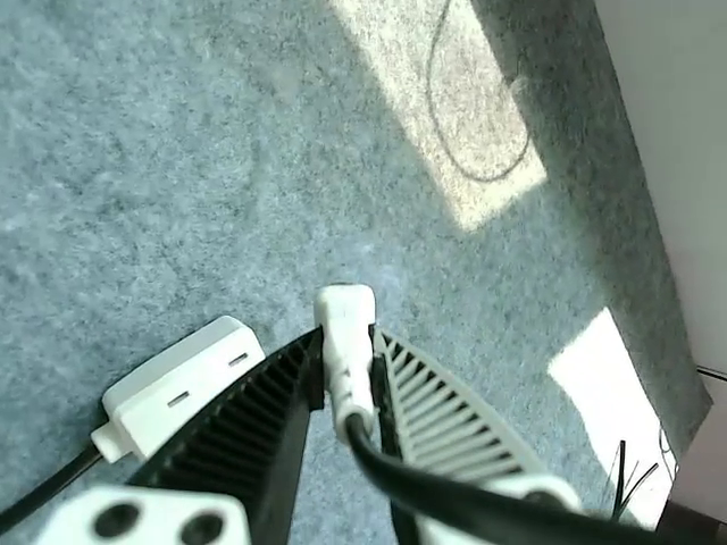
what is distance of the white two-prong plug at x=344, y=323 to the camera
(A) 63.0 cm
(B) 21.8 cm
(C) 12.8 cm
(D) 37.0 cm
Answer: C
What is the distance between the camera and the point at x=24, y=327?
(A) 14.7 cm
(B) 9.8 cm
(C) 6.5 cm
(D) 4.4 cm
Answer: A
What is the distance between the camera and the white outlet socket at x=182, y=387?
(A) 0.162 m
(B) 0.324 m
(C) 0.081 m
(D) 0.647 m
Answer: A
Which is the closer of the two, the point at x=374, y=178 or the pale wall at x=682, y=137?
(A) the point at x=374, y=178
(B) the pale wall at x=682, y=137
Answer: A
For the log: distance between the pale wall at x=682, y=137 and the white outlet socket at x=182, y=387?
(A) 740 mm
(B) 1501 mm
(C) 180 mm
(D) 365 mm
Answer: D
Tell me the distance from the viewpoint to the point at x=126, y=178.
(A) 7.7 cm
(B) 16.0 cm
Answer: B
